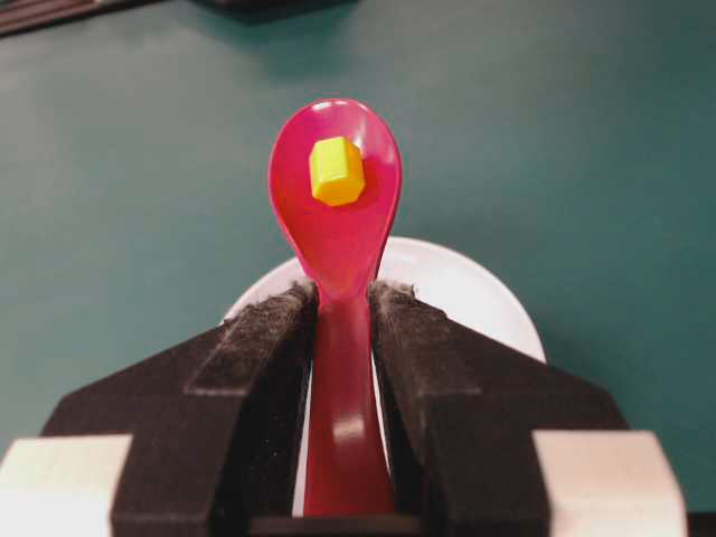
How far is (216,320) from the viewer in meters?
0.412

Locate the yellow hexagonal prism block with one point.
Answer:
[335, 170]

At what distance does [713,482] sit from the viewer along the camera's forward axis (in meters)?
0.324

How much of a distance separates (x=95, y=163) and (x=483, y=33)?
290 mm

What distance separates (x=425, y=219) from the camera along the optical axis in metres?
0.432

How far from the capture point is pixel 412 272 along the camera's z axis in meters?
0.361

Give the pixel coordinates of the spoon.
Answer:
[335,225]

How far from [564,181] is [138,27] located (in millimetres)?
366

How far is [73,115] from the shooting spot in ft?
1.755

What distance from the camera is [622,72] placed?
48.0 centimetres

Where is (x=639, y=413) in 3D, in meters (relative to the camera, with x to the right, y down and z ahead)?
(0.137, 0.064, 0.347)

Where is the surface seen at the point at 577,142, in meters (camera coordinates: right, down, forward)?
(0.139, -0.084, 0.450)

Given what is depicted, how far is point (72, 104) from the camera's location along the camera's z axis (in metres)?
0.542

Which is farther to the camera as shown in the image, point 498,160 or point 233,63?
point 233,63

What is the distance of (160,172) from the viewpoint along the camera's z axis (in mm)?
488

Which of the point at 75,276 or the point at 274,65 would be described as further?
the point at 274,65

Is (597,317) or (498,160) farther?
(498,160)

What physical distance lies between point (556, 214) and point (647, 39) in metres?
0.167

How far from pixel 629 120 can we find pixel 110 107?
0.361m
